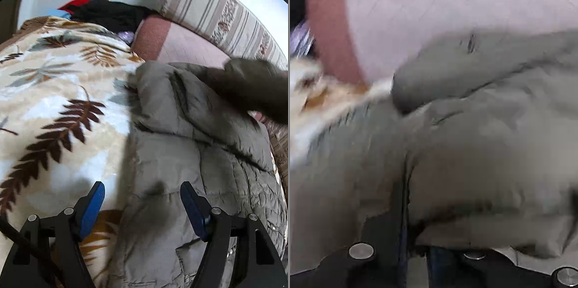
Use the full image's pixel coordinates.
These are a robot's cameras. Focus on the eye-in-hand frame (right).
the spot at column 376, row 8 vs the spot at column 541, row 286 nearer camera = spot at column 541, row 286
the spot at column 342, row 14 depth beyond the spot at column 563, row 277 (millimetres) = 376
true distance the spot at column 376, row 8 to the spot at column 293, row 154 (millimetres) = 257
